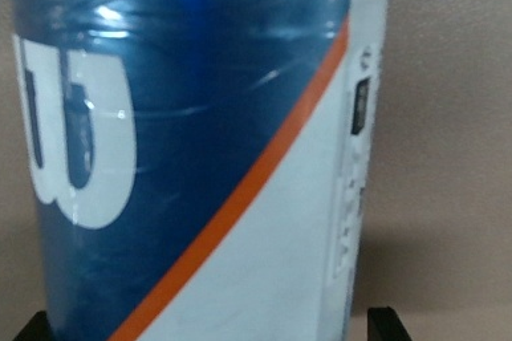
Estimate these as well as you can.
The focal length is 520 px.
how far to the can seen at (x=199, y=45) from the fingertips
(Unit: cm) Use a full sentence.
The distance from the fingertips to the can seen at (x=199, y=45) is 10.8 cm.
